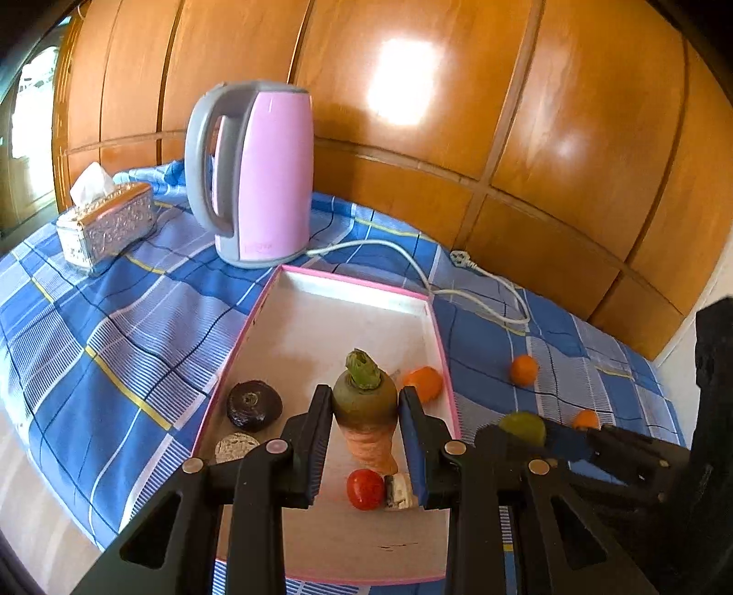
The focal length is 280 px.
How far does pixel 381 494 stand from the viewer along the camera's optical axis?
16.2 centimetres

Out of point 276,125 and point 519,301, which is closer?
point 276,125

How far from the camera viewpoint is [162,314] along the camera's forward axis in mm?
255

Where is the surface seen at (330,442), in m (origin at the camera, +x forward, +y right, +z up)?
(0.203, -0.026, -0.096)

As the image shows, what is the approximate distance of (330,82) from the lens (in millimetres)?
361

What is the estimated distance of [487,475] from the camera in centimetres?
6.3

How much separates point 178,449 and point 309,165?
1.125 ft

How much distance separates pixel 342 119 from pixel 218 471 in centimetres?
52.0

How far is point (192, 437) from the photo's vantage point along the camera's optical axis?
172 mm

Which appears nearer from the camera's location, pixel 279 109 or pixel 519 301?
pixel 279 109

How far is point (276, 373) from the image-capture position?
23.8 cm

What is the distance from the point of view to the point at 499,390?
0.961 feet

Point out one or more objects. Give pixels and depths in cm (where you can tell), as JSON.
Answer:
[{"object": "silver tissue box", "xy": [108, 227]}, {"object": "carrot", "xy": [367, 412], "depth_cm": 10.3}, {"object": "wooden panelled wall", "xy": [458, 115], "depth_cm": 35.7}, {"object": "pink kettle", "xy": [261, 174], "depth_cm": 27.5}, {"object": "red tomato", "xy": [365, 489], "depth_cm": 16.1}, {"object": "dark round fruit", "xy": [254, 405], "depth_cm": 18.6}]

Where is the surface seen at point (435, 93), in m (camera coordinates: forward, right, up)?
(0.341, 0.118, 0.372)

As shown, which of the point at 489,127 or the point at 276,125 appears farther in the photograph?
the point at 489,127

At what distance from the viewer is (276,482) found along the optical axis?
66 mm

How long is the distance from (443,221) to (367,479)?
452mm

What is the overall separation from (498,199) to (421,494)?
0.50 meters
